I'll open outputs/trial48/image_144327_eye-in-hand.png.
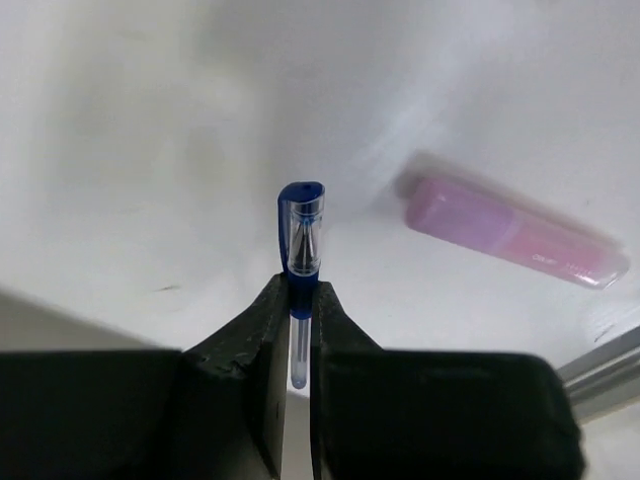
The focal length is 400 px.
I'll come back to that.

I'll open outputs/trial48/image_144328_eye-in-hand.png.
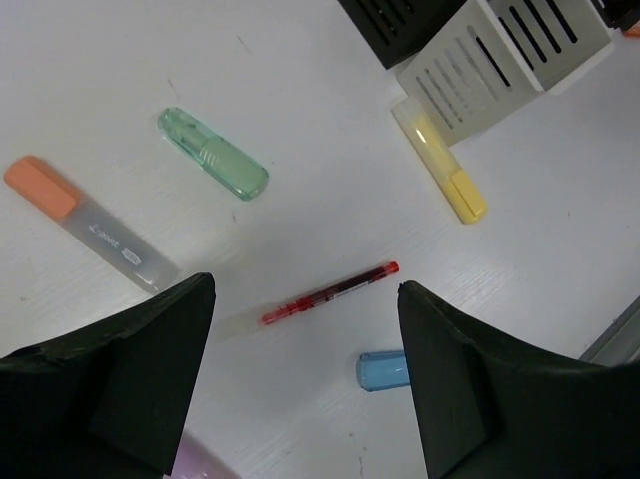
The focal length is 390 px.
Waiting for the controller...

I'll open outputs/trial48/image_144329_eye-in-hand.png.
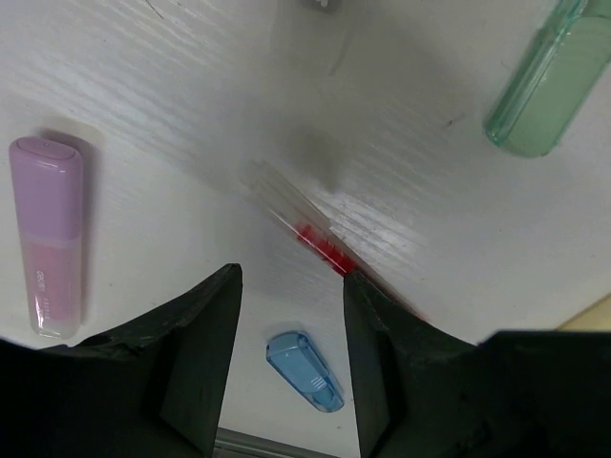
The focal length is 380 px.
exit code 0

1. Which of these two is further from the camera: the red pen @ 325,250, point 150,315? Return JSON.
{"result": "red pen @ 325,250"}
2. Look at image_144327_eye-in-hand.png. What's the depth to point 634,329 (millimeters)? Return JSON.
{"result_mm": 246}
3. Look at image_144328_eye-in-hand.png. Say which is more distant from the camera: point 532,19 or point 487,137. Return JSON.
{"result": "point 487,137"}
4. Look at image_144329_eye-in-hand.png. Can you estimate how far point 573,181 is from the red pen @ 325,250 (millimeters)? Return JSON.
{"result_mm": 117}
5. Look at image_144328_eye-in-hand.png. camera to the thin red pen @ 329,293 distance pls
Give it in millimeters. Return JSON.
{"result_mm": 291}
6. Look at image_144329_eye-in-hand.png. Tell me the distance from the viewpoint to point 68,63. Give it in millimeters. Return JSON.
{"result_mm": 131}
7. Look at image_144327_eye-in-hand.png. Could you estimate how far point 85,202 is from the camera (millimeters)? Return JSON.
{"result_mm": 176}
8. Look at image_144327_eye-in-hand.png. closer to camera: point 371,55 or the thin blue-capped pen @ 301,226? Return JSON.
{"result": "thin blue-capped pen @ 301,226"}
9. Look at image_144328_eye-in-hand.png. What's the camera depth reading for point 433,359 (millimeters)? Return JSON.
{"result_mm": 104}
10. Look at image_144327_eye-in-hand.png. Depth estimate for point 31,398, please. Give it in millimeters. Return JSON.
{"result_mm": 31}
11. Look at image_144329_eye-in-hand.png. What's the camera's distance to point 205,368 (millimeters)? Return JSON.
{"result_mm": 100}
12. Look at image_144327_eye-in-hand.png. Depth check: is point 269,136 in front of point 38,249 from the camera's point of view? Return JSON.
{"result": true}
